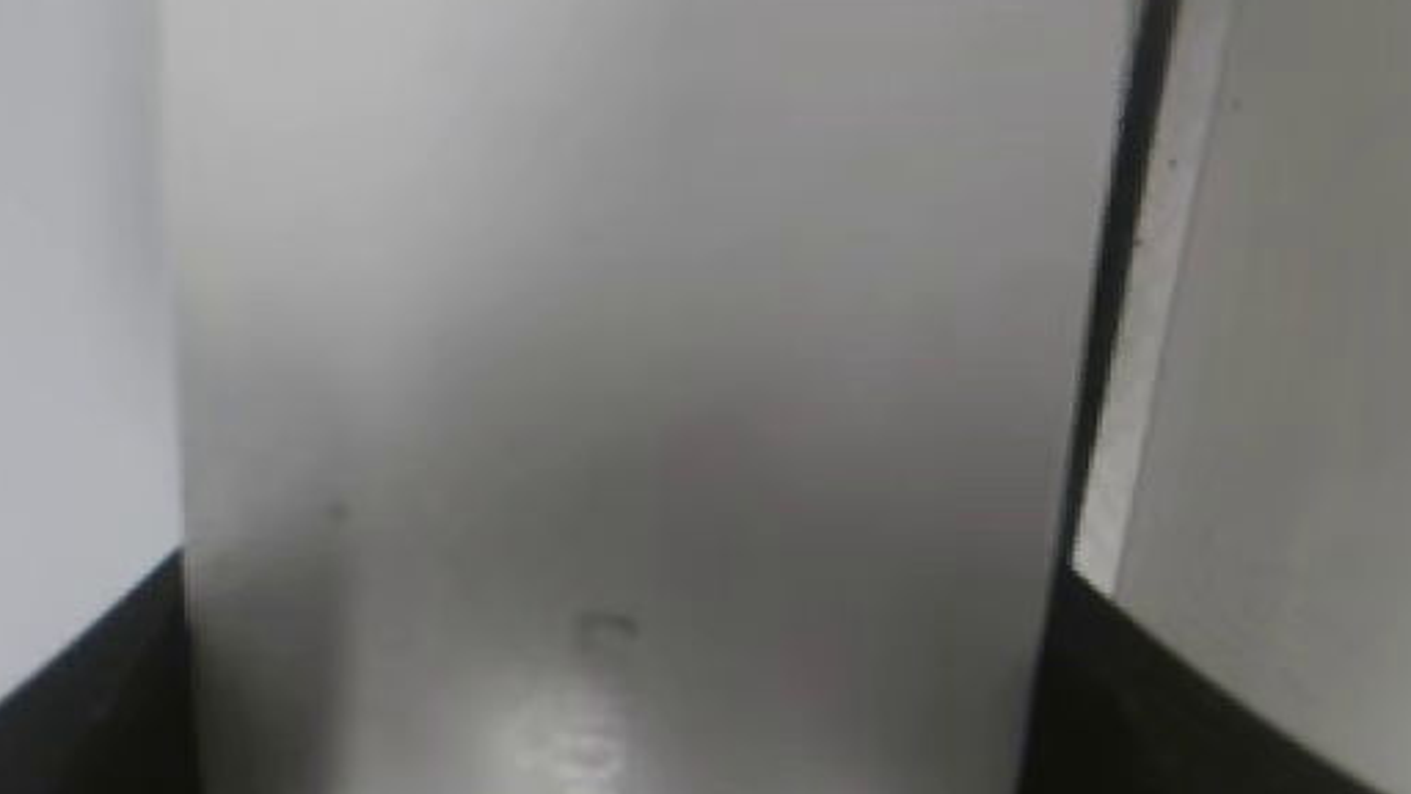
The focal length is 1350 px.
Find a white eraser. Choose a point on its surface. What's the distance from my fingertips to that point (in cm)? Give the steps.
Where the fingertips would meet: at (596, 613), depth ≈ 12.1 cm
White eraser: at (632, 406), depth ≈ 8.9 cm
Ahead = object depth − fingertip depth = 8.9 − 12.1 = -3.2 cm
Right of the fingertips ≈ 0.3 cm
Down from the fingertips ≈ -2.0 cm
Straight-line distance = √(ahead² + right² + down²) = √((-3.2)² + 0.3² + (-2.0)²) = 3.8 cm
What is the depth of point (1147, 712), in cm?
8.7
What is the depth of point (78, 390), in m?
0.156
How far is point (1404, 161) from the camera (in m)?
0.137
